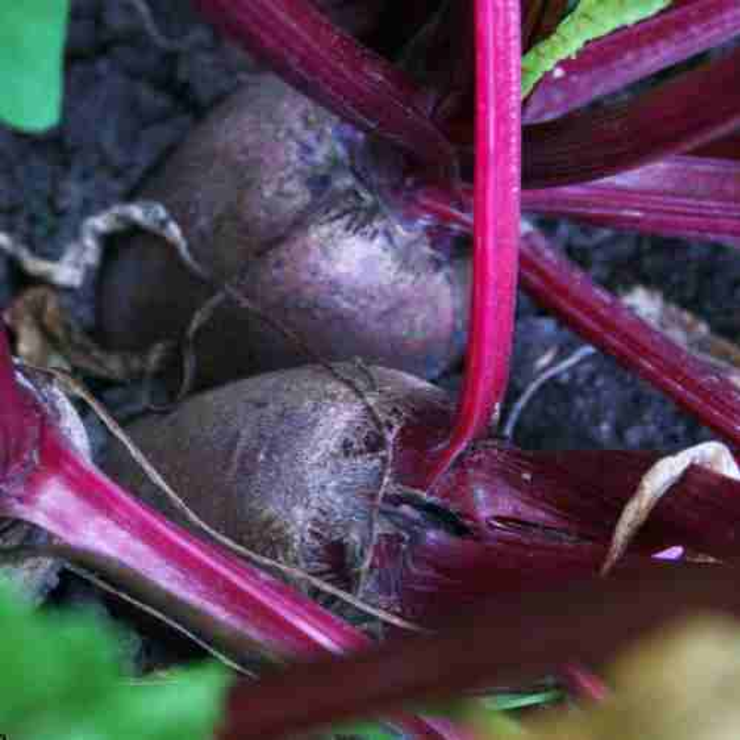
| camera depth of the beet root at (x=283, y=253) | 360 millimeters. |
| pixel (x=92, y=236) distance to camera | 385 millimeters. |
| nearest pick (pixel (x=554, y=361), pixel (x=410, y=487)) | Pixel (x=410, y=487). |
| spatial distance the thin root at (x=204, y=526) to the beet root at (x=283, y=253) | 83 millimeters. |
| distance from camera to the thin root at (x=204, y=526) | 297 millimeters. |
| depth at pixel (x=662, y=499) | 301 millimeters. |
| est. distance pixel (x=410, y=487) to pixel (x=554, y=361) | 116 millimeters. |
